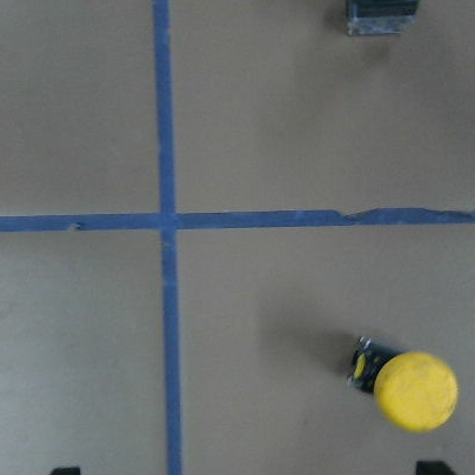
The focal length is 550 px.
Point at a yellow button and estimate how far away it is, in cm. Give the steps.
Pixel: (415, 386)
Edges: (388, 361), (446, 420)
Size in pixels = √((446 - 388)² + (420 - 361)²) = 83 px
Physical size ≈ 3.9 cm
Depth = focal length × physical size / size in pixels = 550 × 3.9 / 83 = 25.8 cm
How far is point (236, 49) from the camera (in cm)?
33.4
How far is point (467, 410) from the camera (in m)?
0.341
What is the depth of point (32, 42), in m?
0.344
